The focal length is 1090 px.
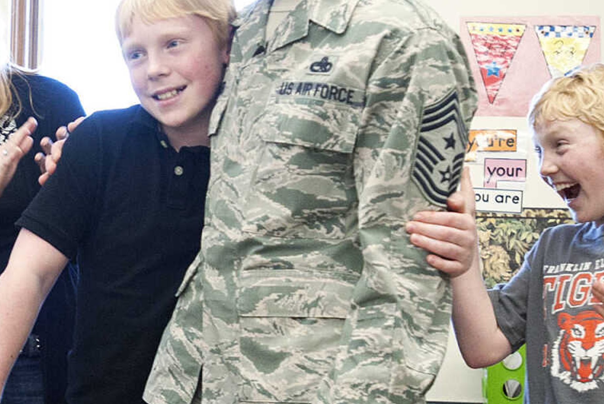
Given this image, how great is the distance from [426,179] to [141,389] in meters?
0.53

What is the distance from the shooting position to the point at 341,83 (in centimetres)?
131

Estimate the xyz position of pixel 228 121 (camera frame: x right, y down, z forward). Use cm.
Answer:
(-10, -11, 146)

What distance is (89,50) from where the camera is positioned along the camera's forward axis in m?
3.48

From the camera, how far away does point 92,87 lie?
3.46m

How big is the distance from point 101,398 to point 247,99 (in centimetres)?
48

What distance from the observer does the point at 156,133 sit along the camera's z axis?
163cm

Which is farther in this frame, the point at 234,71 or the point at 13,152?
the point at 13,152

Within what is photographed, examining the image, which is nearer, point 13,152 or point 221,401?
point 221,401

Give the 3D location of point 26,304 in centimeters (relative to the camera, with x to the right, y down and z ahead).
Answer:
(-37, 14, 154)

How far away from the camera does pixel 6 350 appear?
1527 mm

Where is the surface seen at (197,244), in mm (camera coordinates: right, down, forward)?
(-147, 59, 1570)

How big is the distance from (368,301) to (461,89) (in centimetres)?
31

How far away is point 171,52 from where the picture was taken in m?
1.58

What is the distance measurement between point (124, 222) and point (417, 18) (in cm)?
53

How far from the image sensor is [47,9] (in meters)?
3.50

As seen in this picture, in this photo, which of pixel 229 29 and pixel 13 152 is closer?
pixel 229 29

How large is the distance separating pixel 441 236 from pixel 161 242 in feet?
1.53

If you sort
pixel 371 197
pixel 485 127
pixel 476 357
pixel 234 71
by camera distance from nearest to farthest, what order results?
pixel 371 197 → pixel 234 71 → pixel 476 357 → pixel 485 127

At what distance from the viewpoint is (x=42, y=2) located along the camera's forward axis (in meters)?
3.49

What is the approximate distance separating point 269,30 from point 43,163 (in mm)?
575

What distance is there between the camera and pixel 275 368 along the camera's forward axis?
131 centimetres

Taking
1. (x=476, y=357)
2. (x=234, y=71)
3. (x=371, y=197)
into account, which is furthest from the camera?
(x=476, y=357)
